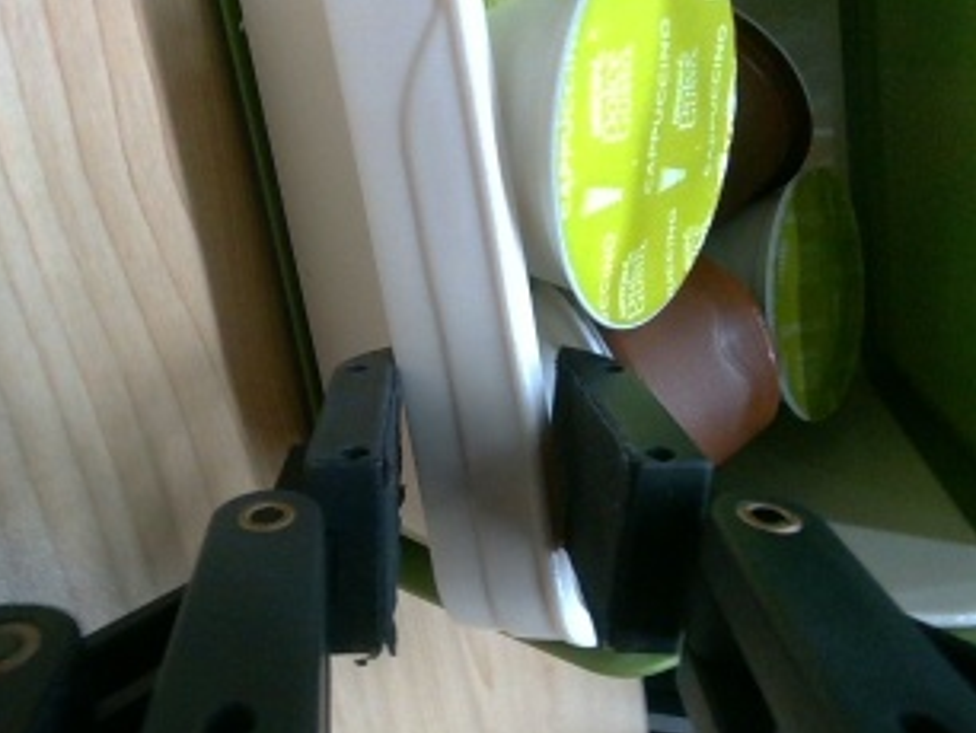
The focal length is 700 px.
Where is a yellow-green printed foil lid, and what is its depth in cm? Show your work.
Location: (814, 288)
Opposite edges: (814, 170), (814, 419)
Size in pixels = 419 - 170 = 249 px
Real size ≈ 5.2 cm
Depth = focal length · real size / size in pixels = 700 · 5.2 / 249 = 14.6 cm
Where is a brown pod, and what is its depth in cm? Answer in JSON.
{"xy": [696, 355], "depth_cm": 10.1}
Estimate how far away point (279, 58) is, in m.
0.12
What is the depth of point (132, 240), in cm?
11.1
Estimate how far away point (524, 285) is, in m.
0.09
